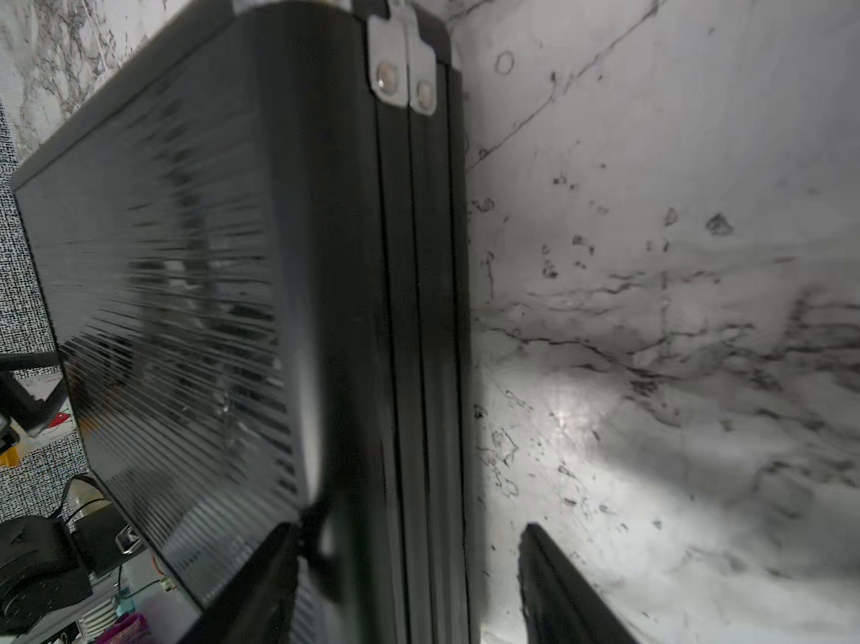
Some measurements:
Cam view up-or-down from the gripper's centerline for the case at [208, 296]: up
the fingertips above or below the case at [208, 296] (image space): below
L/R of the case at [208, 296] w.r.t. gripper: left
